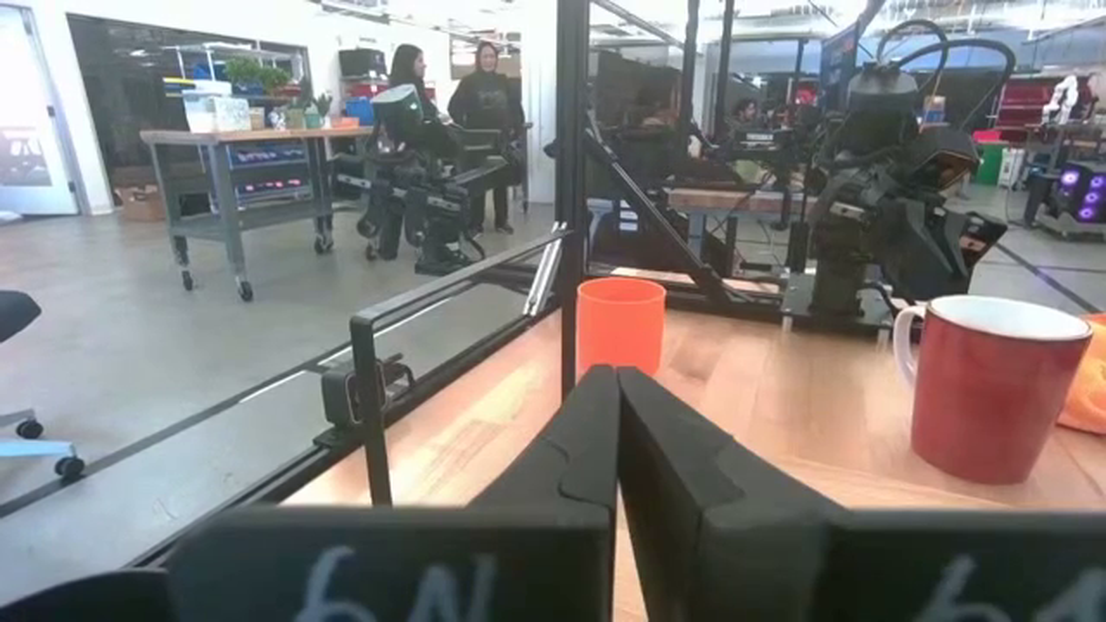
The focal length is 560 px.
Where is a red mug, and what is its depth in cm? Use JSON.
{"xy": [989, 374], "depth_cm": 37.6}
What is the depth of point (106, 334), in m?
3.09
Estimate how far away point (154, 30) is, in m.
4.56
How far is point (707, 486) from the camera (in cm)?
6.1
